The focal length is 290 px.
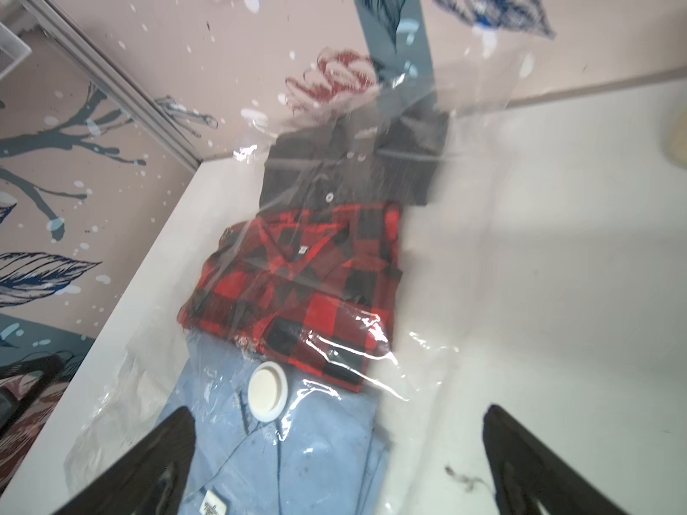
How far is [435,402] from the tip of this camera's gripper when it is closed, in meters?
0.195

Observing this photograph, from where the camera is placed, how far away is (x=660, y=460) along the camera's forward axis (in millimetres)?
194

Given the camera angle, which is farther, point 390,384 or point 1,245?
point 1,245

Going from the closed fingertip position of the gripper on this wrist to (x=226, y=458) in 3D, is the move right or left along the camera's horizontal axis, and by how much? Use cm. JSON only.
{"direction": "left", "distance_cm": 11.6}

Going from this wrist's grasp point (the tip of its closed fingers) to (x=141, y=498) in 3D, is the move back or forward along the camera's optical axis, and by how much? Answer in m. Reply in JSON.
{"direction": "back", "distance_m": 0.024}

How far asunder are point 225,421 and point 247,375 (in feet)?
0.159

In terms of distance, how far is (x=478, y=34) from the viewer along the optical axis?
38.2 cm

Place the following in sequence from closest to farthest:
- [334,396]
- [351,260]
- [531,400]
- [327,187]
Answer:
1. [531,400]
2. [334,396]
3. [351,260]
4. [327,187]

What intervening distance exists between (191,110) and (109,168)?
213 millimetres

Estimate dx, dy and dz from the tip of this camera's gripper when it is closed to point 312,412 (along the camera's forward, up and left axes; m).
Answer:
(0.175, -0.085, 0.026)

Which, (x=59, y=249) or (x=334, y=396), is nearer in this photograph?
(x=334, y=396)

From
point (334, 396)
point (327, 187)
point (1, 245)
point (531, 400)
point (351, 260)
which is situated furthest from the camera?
point (1, 245)

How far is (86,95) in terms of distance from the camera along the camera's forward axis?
562 millimetres

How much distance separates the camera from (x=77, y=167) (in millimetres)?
560

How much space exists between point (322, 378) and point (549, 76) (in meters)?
0.452

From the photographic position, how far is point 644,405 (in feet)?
0.682

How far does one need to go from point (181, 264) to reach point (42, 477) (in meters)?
0.357

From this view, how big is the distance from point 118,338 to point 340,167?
48.7 centimetres

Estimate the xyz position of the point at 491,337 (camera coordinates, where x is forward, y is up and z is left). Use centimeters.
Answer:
(26.4, -6.7, -13.1)

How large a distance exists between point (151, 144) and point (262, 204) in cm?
40.9

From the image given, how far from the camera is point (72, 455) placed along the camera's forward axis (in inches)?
16.47

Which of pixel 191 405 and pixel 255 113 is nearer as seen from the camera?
pixel 191 405

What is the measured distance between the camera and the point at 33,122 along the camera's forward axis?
504mm

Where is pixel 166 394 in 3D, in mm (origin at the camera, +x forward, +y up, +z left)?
(393, -177, 246)

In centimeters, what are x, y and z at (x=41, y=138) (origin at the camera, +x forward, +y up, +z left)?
(51.3, 20.6, 56.3)

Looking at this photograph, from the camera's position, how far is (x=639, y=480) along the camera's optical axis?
193mm

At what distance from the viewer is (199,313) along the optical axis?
0.393 metres
